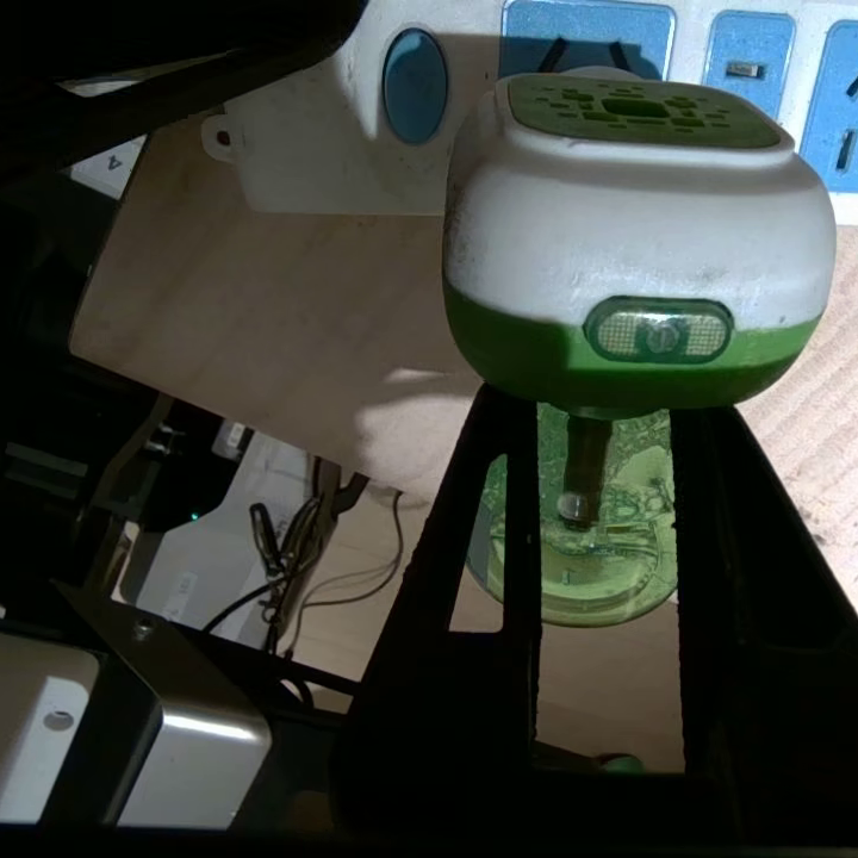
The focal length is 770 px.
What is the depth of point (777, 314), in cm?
9.3
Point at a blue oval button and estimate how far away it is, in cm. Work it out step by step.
Pixel: (412, 63)
Edge pixels: (383, 86), (447, 86)
Apparent span = 447 - 383 = 64 px
True span ≈ 1.4 cm
Distance = focal length * true span / apparent span = 770 * 1.4 / 64 = 16.8 cm
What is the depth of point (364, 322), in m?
0.206
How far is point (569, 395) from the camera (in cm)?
9.9
